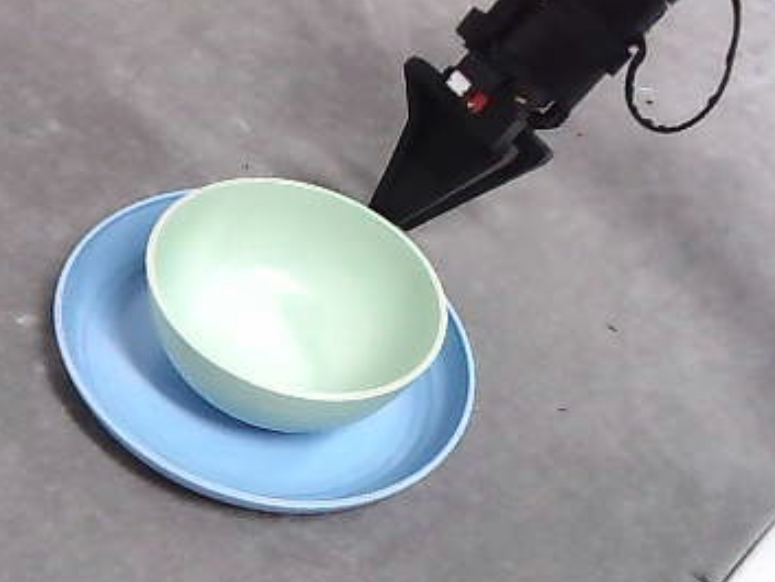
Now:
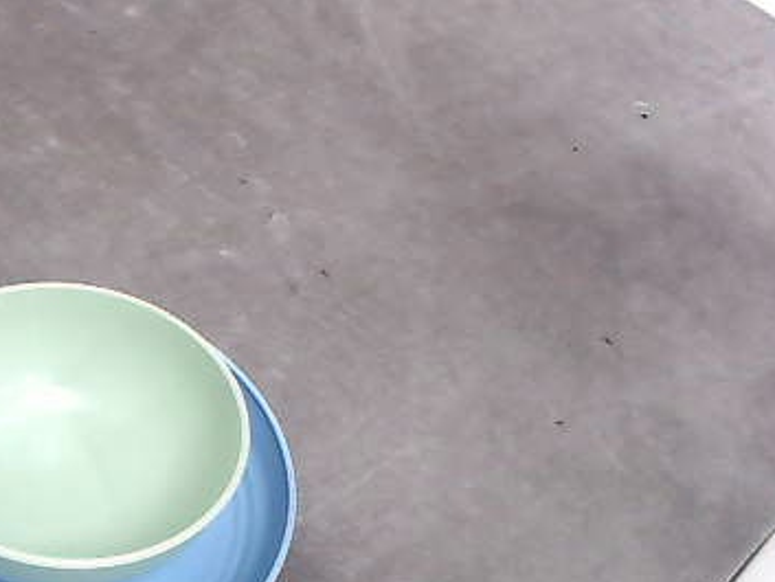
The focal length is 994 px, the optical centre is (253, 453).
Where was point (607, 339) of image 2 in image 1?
[610, 326]
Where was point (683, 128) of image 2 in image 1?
[688, 114]
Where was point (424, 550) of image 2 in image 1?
[426, 536]
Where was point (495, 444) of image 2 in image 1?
[497, 431]
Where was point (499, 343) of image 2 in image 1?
[502, 330]
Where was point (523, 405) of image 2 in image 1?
[526, 392]
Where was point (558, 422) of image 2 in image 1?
[561, 409]
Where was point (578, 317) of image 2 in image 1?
[581, 304]
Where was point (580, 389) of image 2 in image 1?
[583, 376]
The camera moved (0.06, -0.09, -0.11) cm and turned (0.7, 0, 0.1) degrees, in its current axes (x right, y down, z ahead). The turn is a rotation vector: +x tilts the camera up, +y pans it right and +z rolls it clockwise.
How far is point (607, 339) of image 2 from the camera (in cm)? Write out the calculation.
Match in image 1: (610, 326)
Lens distortion: small
Without the rotation = (610, 326) rotated by (-0.7, 0, -0.1) degrees = (609, 338)
Disparity in x = 609 - 607 = 2 px, too small to triangulate
Depth: about 56.2 cm
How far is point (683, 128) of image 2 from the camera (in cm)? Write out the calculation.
Match in image 1: (688, 114)
Lens distortion: small
Without the rotation = (688, 114) rotated by (-0.7, 0, -0.1) degrees = (686, 127)
Disparity in x = 686 - 683 = 3 px, too small to triangulate
Depth: about 73.0 cm
